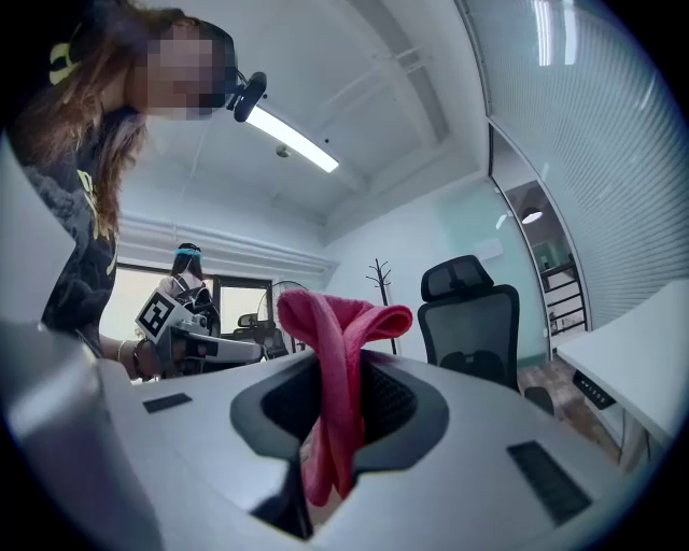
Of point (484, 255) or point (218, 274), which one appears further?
point (218, 274)

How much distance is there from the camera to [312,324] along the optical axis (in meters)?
0.086

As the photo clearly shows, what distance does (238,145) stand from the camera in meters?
1.706

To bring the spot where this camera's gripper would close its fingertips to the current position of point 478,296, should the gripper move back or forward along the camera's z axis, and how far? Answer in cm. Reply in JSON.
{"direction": "forward", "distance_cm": 54.4}

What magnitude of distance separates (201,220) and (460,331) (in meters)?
2.993

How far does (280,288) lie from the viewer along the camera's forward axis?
8.586 ft

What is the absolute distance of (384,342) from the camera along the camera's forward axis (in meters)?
2.262

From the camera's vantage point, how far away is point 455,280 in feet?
2.310

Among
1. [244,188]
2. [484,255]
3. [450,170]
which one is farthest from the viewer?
[244,188]

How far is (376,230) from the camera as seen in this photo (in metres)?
2.615

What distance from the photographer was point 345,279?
2933mm

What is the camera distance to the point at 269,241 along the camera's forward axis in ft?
8.304

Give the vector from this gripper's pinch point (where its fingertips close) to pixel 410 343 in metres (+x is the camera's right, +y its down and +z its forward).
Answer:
(0.897, 0.949, 1.922)

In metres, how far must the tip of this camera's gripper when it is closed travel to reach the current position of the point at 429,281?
0.804

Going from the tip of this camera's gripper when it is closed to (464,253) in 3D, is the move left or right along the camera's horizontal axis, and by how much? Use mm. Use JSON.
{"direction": "right", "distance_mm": 1443}

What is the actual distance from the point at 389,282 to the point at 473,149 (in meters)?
2.209

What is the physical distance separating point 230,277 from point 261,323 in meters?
0.899

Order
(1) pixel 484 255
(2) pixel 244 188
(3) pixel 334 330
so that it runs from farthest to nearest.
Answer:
(2) pixel 244 188
(1) pixel 484 255
(3) pixel 334 330

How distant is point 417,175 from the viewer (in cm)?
225.2

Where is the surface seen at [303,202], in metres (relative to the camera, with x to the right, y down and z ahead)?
(-0.863, -1.377, 3.068)

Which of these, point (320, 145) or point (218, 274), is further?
point (218, 274)

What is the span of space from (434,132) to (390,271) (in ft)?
7.600

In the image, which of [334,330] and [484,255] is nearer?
[334,330]

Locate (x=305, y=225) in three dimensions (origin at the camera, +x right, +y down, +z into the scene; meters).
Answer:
(-0.834, -0.936, 3.199)

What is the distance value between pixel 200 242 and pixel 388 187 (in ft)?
9.544

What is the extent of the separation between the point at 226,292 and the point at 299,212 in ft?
6.668

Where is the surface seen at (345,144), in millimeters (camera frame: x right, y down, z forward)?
(-13, -1942, 2119)
